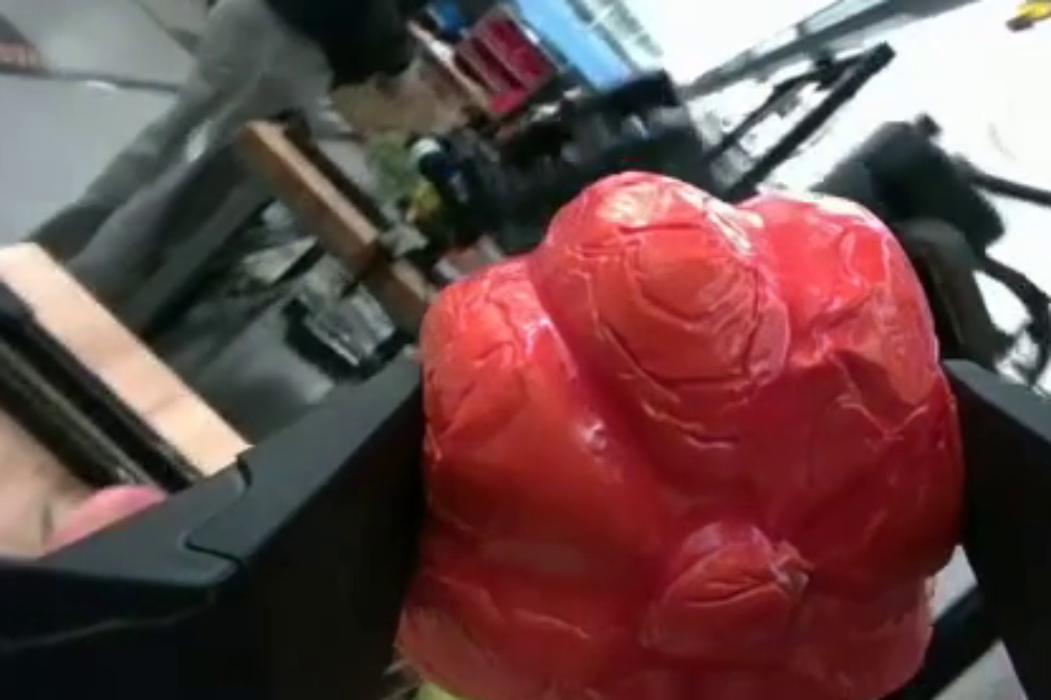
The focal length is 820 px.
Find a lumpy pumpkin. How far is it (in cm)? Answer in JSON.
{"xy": [683, 428], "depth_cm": 8.3}
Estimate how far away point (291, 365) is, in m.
2.580
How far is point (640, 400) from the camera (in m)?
0.083
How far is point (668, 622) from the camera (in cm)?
8.3
